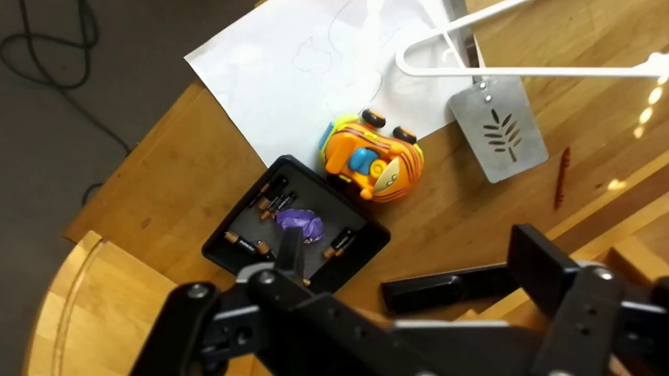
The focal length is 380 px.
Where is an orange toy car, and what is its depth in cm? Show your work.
Pixel: (377, 161)
Opposite edges: (326, 130), (415, 181)
Size in the image = √((415 - 326)² + (181 - 130)²) = 103 px
Actual size ≈ 11.5 cm
Distance = focal length × actual size / size in the image = 380 × 11.5 / 103 = 42.4 cm
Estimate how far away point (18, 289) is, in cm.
151.4
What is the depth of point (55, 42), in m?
1.111
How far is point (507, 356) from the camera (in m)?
0.085
